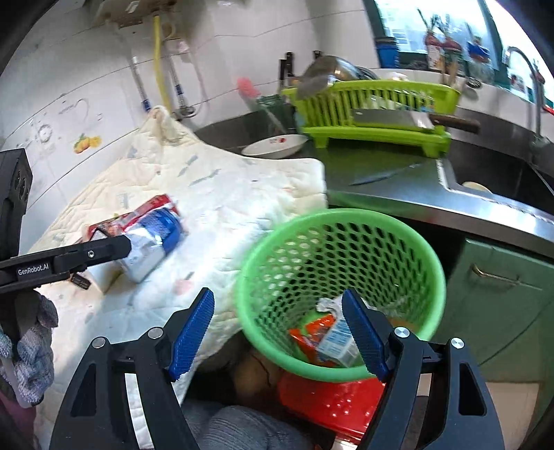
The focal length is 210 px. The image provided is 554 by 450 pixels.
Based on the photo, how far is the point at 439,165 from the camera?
0.338 meters

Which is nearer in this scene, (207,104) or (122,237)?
(122,237)

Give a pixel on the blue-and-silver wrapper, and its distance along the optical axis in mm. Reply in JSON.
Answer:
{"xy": [156, 238], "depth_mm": 260}

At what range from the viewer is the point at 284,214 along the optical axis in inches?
13.87

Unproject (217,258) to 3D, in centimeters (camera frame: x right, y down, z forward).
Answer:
(-7.6, 2.9, 27.0)

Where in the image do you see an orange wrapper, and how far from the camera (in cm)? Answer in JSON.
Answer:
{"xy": [312, 332], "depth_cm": 40.8}

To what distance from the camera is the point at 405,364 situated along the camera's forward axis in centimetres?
5.3

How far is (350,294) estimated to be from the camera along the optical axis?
10.4 centimetres

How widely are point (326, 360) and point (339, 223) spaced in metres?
0.246

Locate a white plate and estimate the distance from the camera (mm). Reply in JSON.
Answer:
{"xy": [274, 145], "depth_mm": 610}

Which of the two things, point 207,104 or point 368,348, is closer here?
point 368,348

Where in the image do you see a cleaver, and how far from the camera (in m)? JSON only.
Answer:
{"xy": [391, 119], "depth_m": 0.359}

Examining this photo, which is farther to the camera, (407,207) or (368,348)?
(407,207)

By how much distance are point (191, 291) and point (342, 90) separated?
49.0 cm

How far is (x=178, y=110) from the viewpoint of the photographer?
61.1cm

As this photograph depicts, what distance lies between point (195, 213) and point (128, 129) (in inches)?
18.62

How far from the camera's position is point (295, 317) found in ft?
1.367

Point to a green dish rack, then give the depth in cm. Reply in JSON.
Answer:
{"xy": [369, 134], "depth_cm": 41.7}

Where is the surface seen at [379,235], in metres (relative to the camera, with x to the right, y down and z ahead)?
(0.168, 0.000, 0.320)

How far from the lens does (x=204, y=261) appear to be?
26.5cm

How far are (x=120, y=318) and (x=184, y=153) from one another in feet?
1.667

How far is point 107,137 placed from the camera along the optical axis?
45.4cm

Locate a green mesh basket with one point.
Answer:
(346, 249)
